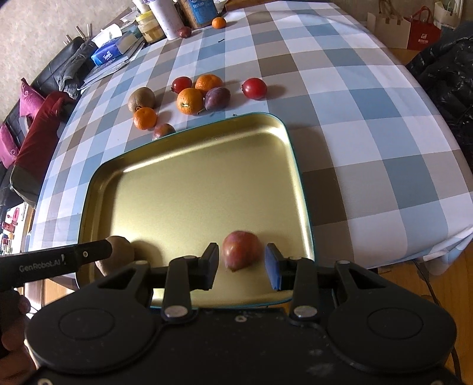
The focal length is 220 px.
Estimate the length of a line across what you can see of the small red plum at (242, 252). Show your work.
Physical span ≈ 3.8 cm
Edges: (233, 231), (248, 266)
Apparent span = √((248 - 233)² + (266 - 231)²) = 38 px
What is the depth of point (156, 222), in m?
0.265
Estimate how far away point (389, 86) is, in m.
0.261
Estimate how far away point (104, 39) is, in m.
0.537
